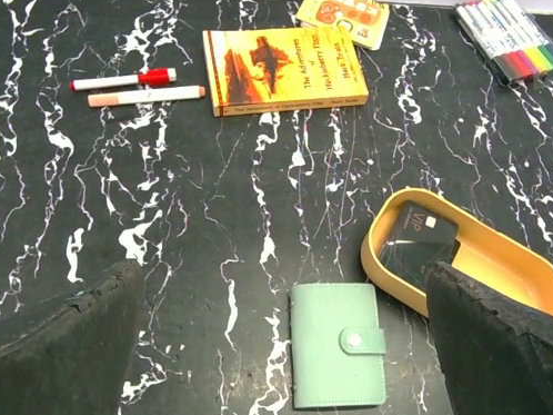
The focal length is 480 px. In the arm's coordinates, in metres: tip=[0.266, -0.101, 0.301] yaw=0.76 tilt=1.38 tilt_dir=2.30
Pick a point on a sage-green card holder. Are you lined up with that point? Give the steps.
Sage-green card holder: pixel (338, 342)
Where the gripper would land if lowered straight down: (238, 398)
Gap right in the picture ≈ 0.082 m
Gap up in the picture ≈ 0.045 m
Picture right, in the arm's axes = (cos(yaw), sin(yaw)) = (cos(0.76), sin(0.76)) = (0.725, 0.689)
Picture up, in the arm's axes = (-sin(yaw), cos(yaw)) = (-0.689, 0.725)
Move = gap right × picture right + gap up × picture up = 0.082 × (0.725, 0.689) + 0.045 × (-0.689, 0.725) = (0.028, 0.089) m
Target = tip + move = (0.266, -0.101) + (0.028, 0.089) = (0.294, -0.012) m
Length of the move = √(0.028² + 0.089²) = 0.093 m
Lined up (within 0.02 m)? 0.093 ≥ 0.02, so no
